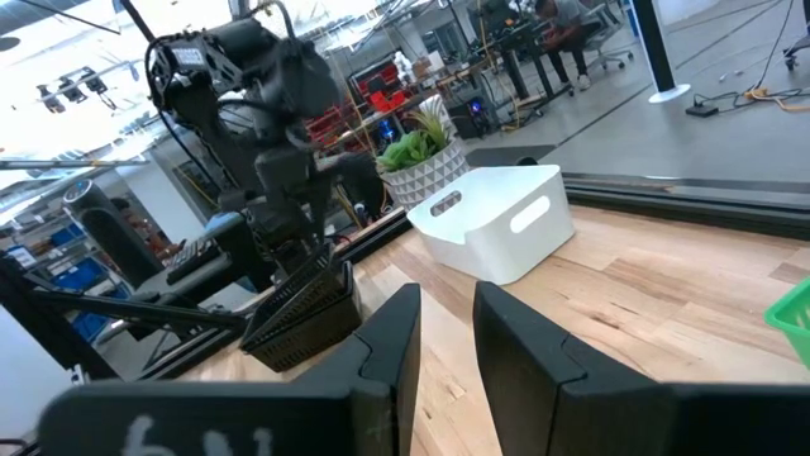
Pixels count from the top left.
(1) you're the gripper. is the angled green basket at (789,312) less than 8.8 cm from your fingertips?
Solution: No.
